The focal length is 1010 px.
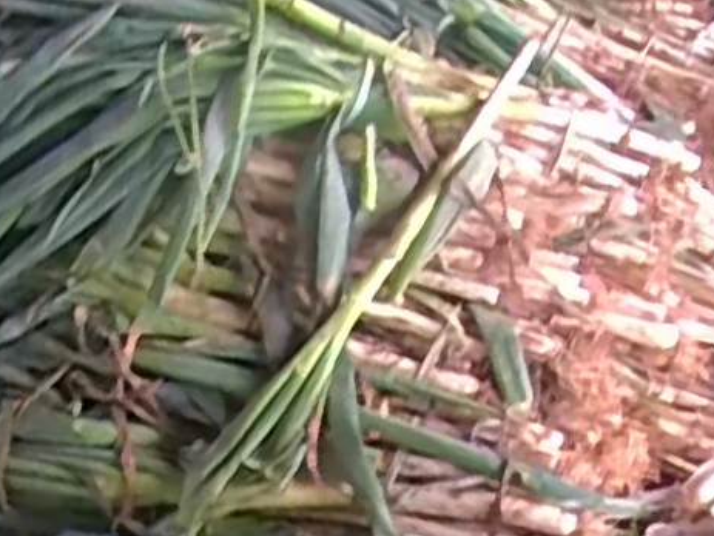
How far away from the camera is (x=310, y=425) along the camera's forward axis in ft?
3.434

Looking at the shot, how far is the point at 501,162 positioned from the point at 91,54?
49.1cm

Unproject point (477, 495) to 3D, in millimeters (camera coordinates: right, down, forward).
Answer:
(122, 230, 1019)

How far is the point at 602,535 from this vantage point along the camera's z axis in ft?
3.247

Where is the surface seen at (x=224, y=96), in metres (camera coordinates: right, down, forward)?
(-0.147, -0.192, 1.143)

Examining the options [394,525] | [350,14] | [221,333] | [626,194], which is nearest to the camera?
[394,525]

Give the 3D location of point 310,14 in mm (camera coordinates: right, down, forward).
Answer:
(-56, -308, 1236)

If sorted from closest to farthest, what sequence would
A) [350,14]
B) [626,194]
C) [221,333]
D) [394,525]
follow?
[394,525] < [221,333] < [626,194] < [350,14]

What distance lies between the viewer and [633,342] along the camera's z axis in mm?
1165

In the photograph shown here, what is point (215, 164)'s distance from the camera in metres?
1.146

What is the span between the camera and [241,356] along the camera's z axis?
1108mm

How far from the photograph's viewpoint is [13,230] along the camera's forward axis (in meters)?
1.193

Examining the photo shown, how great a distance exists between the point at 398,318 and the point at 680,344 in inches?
13.14

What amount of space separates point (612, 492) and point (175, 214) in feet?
1.865

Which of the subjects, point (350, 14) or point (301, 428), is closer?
point (301, 428)

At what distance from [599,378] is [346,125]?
41.7 centimetres

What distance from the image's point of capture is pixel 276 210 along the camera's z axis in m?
1.203

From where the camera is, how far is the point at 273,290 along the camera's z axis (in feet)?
3.803

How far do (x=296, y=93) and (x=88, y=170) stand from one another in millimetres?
254

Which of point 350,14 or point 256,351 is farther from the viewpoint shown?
point 350,14

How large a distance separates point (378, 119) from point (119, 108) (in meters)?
0.294

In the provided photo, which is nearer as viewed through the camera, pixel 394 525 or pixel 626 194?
pixel 394 525

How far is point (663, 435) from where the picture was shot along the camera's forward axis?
1.109m
